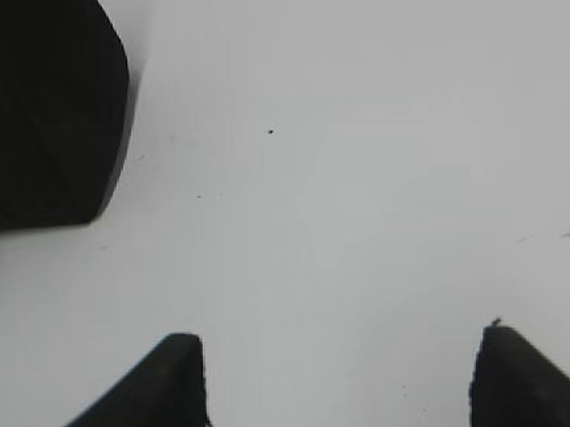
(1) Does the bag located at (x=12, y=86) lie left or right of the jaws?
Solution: Left.
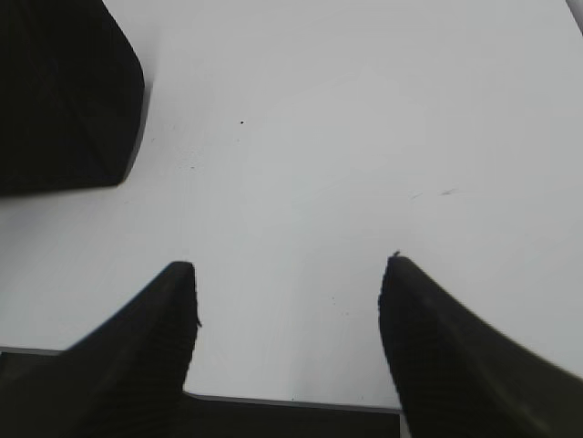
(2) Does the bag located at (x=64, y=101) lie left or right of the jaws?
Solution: Left.
